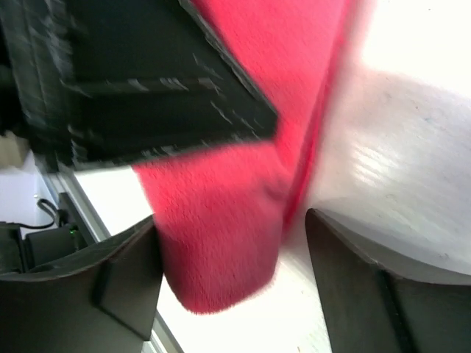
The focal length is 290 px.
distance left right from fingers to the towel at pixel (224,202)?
Best guess: 5 mm left.
